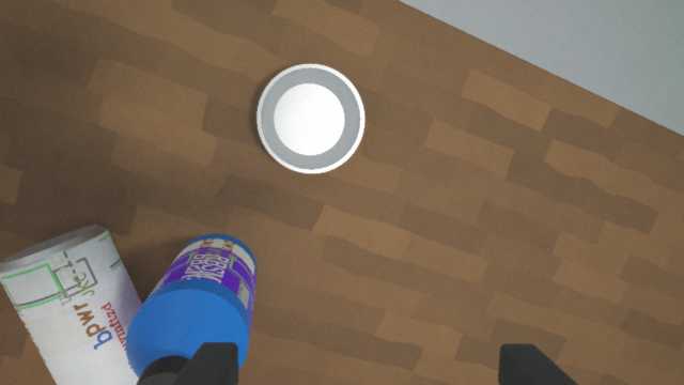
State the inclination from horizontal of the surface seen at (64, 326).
6°.
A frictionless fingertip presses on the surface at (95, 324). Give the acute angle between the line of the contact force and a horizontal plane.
58°.
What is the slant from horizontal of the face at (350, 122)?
58°.
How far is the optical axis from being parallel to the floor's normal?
14°.
